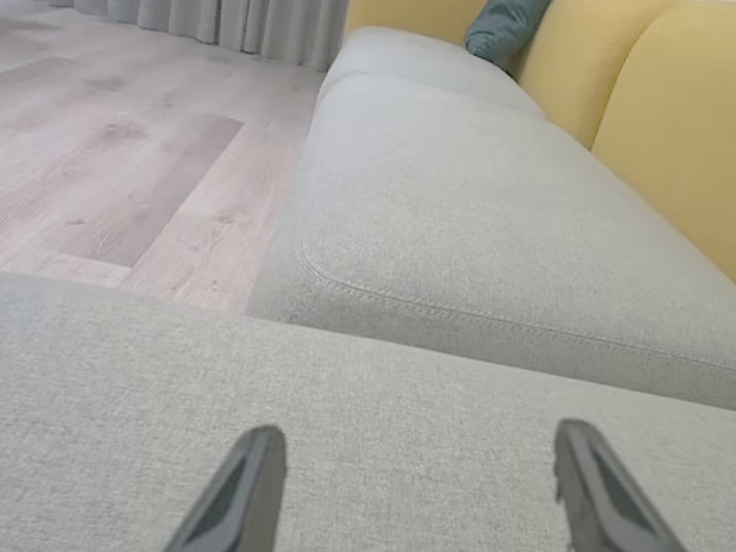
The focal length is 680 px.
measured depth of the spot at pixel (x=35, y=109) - 199 cm
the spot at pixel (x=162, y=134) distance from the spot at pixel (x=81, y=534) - 194 cm
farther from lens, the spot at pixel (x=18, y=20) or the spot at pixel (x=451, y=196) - the spot at pixel (x=18, y=20)
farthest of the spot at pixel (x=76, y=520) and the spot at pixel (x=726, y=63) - the spot at pixel (x=726, y=63)
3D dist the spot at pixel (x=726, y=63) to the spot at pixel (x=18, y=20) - 295 cm
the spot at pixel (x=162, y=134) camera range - 206 cm
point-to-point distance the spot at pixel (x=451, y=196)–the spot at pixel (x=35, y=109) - 161 cm
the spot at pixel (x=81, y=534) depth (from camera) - 23 cm
